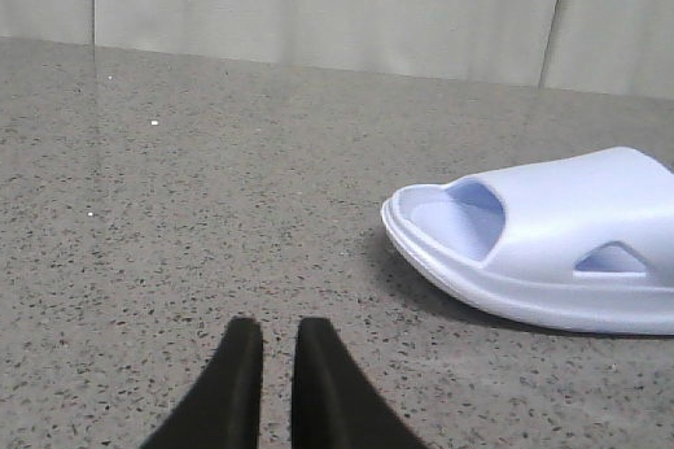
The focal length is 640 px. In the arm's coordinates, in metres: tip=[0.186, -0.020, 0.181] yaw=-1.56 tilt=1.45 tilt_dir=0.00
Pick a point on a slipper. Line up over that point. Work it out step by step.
Slipper: pixel (555, 240)
Spot straight below the gripper: below the image
Error right in the image ≈ 0.118 m
Error up in the image ≈ 0.132 m
Image right, in the arm's axes = (cos(yaw), sin(yaw)) = (cos(-1.56), sin(-1.56)) = (0.011, -1.000)
Image up, in the arm's axes = (-sin(yaw), cos(yaw)) = (1.000, 0.011)
Move = error right · image right + error up · image up = 0.118 · (0.011, -1.000) + 0.132 · (1.000, 0.011) = (0.133, -0.117) m
New position = tip + move = (0.186, -0.020) + (0.133, -0.117) = (0.319, -0.137) m
Length of the move = √(0.133² + (-0.117)²) = 0.177 m
Lined up before moving (within 0.02 m)? 0.177 ≥ 0.02, so no
